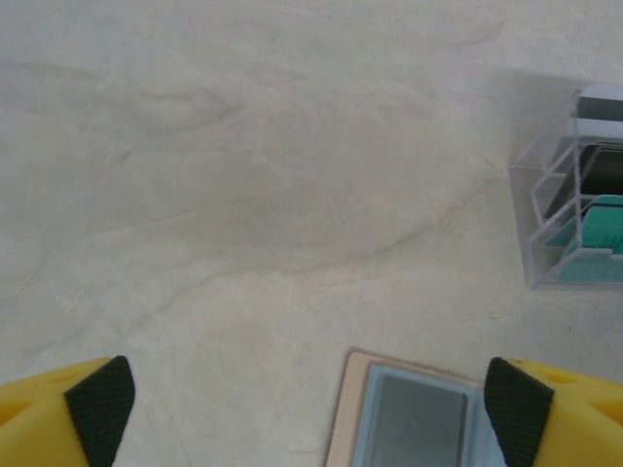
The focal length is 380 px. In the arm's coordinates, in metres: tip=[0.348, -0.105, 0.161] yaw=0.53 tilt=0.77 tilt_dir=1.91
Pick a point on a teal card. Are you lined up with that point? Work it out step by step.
Teal card: pixel (599, 227)
Where the gripper would land if lowered vertically: (265, 364)
Error right in the image ~ 0.207 m
Error up in the image ~ 0.080 m
Image right, in the arm's axes = (cos(yaw), sin(yaw)) = (cos(0.53), sin(0.53)) = (0.863, 0.506)
Image up, in the arm's axes = (-sin(yaw), cos(yaw)) = (-0.506, 0.863)
Move = error right * image right + error up * image up = 0.207 * (0.863, 0.506) + 0.080 * (-0.506, 0.863) = (0.138, 0.174) m
Target = tip + move = (0.348, -0.105) + (0.138, 0.174) = (0.486, 0.069) m
Length of the move = sqrt(0.138**2 + 0.174**2) = 0.222 m
Lined up (within 0.02 m)? 0.222 >= 0.02, so no
